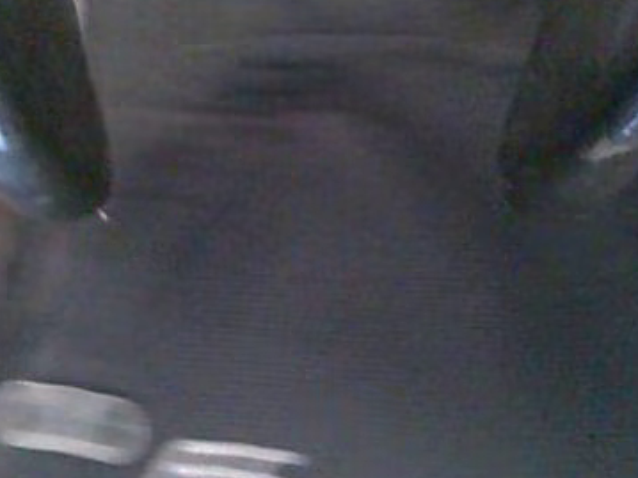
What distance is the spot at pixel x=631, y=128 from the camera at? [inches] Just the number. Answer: 2.9
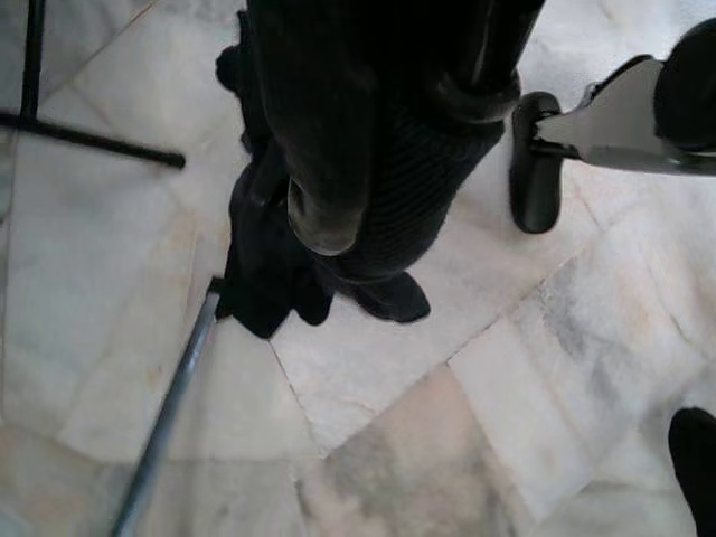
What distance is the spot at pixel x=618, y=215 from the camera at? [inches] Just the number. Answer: 24.8
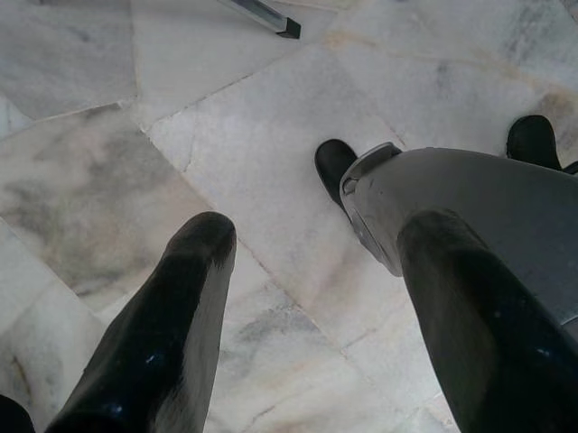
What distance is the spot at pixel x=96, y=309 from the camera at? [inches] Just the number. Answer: 25.1
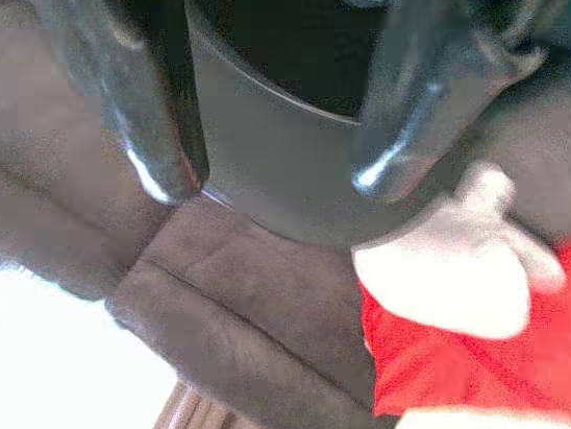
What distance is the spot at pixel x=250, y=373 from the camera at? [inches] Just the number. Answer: 33.2
